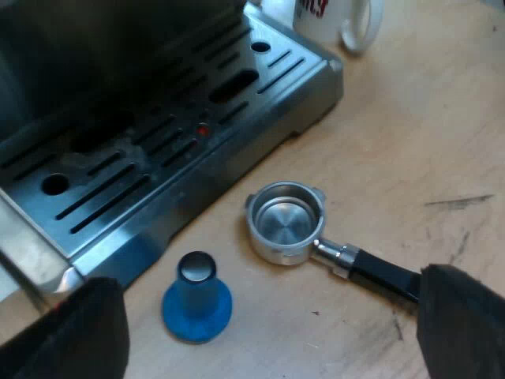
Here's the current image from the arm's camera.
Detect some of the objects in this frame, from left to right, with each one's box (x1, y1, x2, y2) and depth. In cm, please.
silver espresso machine: [0, 0, 343, 298], 38.0 cm
blue coffee tamper: [162, 251, 232, 343], 31.7 cm
white mug: [294, 0, 383, 54], 52.1 cm

